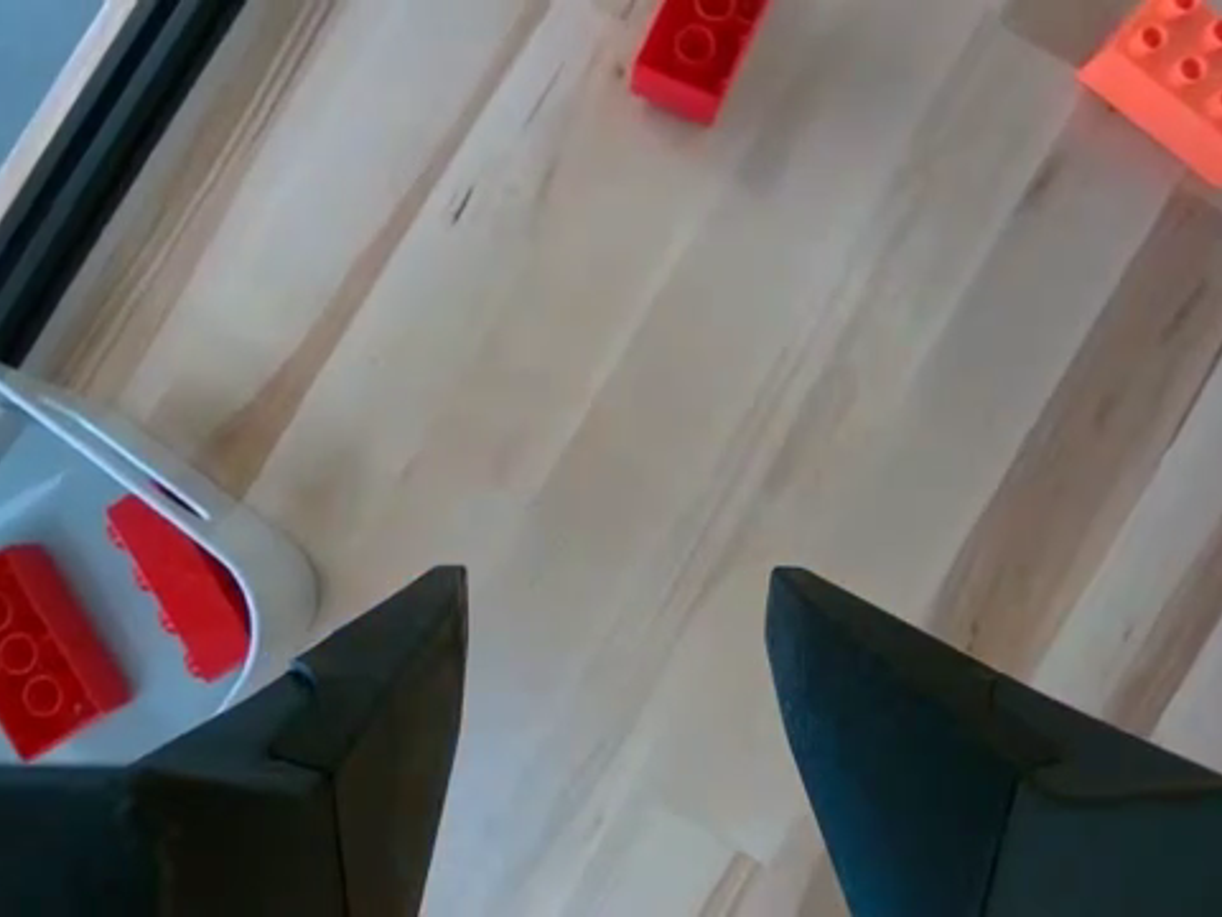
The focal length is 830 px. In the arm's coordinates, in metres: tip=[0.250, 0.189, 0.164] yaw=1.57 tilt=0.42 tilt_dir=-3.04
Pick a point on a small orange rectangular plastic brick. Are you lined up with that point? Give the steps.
Small orange rectangular plastic brick: at (1202, 87)
Where the gripper would land: (611, 554)
Error right in the picture ≈ 0.193 m
Error up in the picture ≈ 0.153 m
Picture right, in the arm's axes = (cos(yaw), sin(yaw)) = (cos(1.57), sin(1.57)) = (0.001, 1.000)
Picture up, in the arm's axes = (-sin(yaw), cos(yaw)) = (-1.000, 0.001)
Move = error right · picture right + error up · picture up = 0.193 · (0.001, 1.000) + 0.153 · (-1.000, 0.001) = (-0.153, 0.193) m
Goal = tip + move = (0.250, 0.189) + (-0.153, 0.193) = (0.097, 0.382) m
Distance to move = √((-0.153)² + 0.193²) = 0.246 m
Lined up (within 0.02 m)? 0.246 ≥ 0.02, so no
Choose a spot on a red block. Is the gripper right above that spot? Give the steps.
Red block: at (36, 661)
Where the gripper would land: (611, 554)
Error right in the picture ≈ -0.189 m
Error up in the picture ≈ -0.035 m
Picture right, in the arm's axes = (cos(yaw), sin(yaw)) = (cos(1.57), sin(1.57)) = (0.001, 1.000)
Picture up, in the arm's axes = (-sin(yaw), cos(yaw)) = (-1.000, 0.001)
Move = error right · picture right + error up · picture up = -0.189 · (0.001, 1.000) + (-0.035) · (-1.000, 0.001) = (0.035, -0.189) m
Goal = tip + move = (0.250, 0.189) + (0.035, -0.189) = (0.285, 0.000) m
Distance to move = √(0.035² + (-0.189)²) = 0.192 m
Lined up (within 0.02 m)? 0.192 ≥ 0.02, so no
